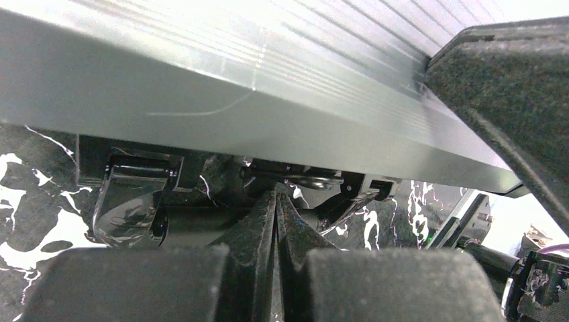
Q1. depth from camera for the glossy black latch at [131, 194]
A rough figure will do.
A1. The glossy black latch at [131, 194] sits about 91 mm away.

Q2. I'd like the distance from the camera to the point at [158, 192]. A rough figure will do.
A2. That's 94 mm.

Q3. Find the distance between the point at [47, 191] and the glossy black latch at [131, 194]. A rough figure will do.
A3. That's roughly 49 mm.

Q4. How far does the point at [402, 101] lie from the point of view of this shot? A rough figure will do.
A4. I'd say 72 mm.

